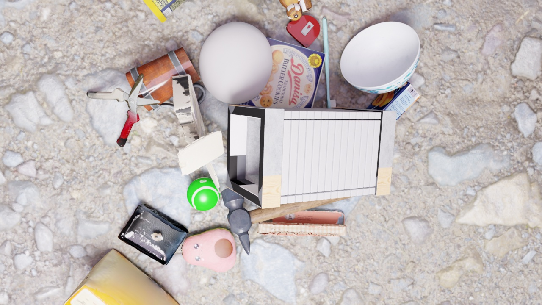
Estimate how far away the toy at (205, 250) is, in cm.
78.9
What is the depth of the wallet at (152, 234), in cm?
78.6
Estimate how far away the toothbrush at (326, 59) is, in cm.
76.2
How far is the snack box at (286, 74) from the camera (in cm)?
74.6
